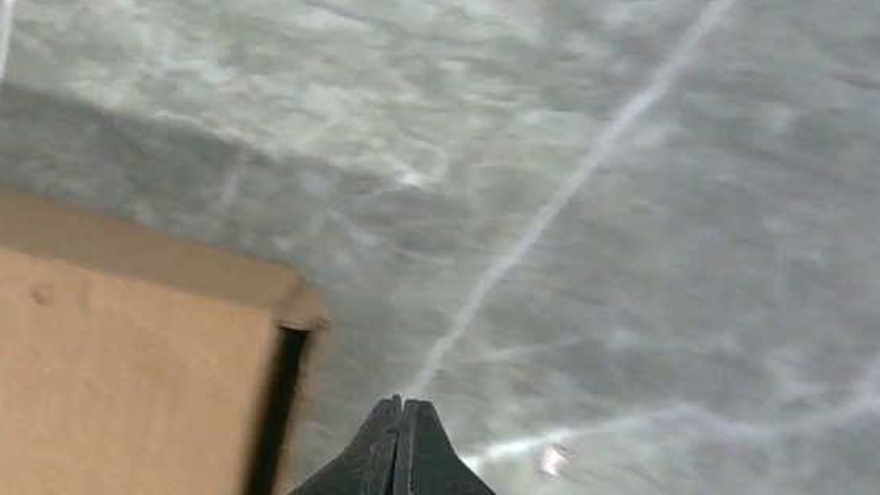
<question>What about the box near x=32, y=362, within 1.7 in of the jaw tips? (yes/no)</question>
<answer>no</answer>
